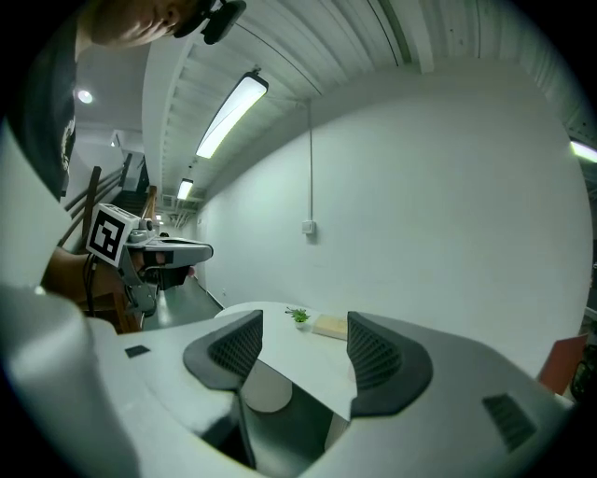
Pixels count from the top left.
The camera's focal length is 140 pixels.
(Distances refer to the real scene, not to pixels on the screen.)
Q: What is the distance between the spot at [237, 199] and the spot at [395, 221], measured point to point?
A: around 174.7 cm
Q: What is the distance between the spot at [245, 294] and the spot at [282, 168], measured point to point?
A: around 141.8 cm
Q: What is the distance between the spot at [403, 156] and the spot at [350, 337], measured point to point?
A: around 88.7 cm
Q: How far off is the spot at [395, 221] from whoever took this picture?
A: around 63.5 cm
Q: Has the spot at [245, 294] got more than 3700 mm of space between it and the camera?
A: nope
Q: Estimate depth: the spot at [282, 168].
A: around 117.6 cm
